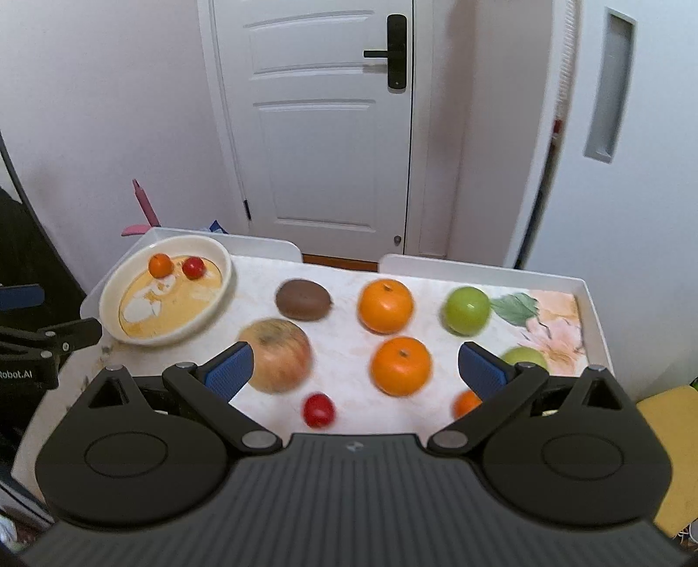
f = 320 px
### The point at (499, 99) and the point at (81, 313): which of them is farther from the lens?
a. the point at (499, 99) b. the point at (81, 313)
a.

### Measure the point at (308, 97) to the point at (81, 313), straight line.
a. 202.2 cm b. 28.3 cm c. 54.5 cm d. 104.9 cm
d.

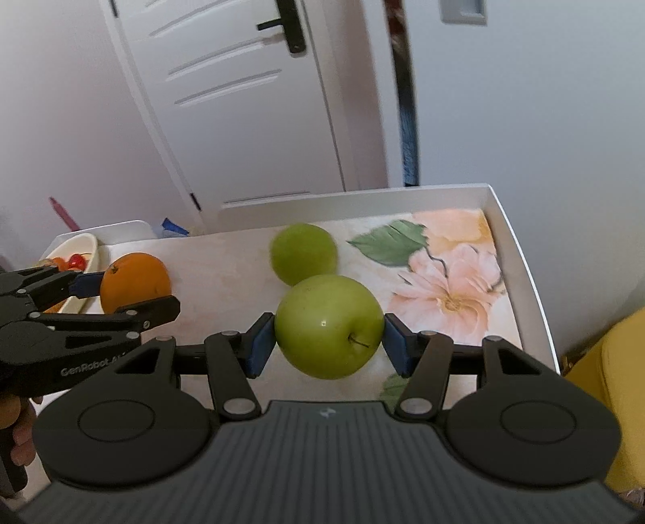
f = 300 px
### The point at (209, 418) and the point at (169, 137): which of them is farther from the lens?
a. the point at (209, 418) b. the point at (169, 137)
b.

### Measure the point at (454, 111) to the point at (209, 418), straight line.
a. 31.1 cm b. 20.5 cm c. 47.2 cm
a.

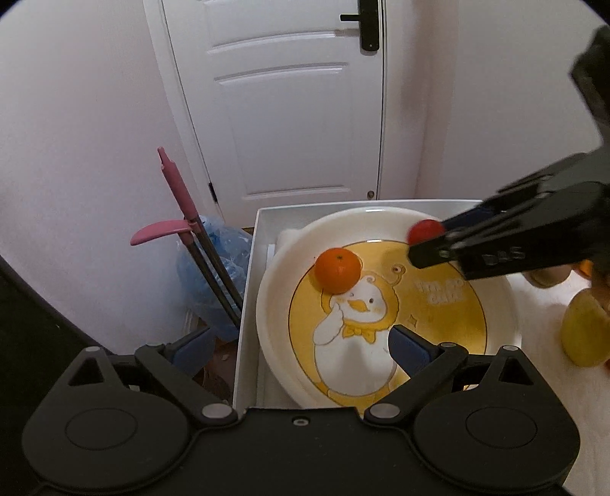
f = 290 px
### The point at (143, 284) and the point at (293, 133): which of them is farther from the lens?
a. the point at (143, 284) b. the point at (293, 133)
b.

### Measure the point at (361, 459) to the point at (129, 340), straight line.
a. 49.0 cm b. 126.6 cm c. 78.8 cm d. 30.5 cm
c.

